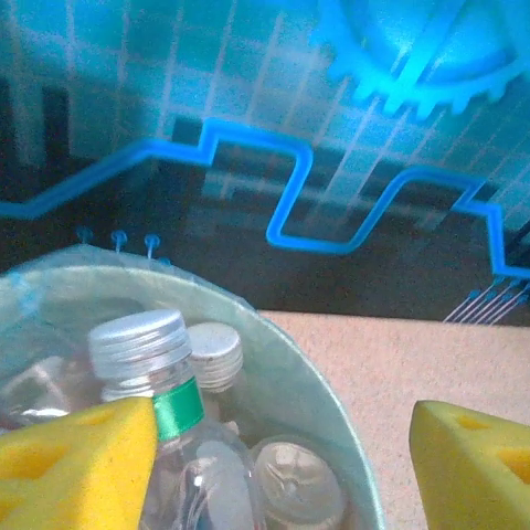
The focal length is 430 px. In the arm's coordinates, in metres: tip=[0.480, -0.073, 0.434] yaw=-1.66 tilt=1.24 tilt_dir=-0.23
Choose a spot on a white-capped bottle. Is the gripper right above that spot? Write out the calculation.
White-capped bottle: pixel (195, 479)
Where the gripper would land: (183, 522)
Gap right in the picture ≈ 0.002 m
Gap up in the picture ≈ 0.015 m
Picture right, in the arm's axes = (cos(yaw), sin(yaw)) = (cos(-1.66), sin(-1.66)) = (-0.089, -0.996)
Picture up, in the arm's axes = (-sin(yaw), cos(yaw)) = (0.996, -0.089)
Move = gap right · picture right + gap up · picture up = 0.002 · (-0.089, -0.996) + 0.015 · (0.996, -0.089) = (0.015, -0.003) m
New position = tip + move = (0.480, -0.073) + (0.015, -0.003) = (0.495, -0.076) m
Length of the move = √(0.015² + (-0.003)²) = 0.015 m
Lined up (within 0.02 m)? 0.015 < 0.02, so yes
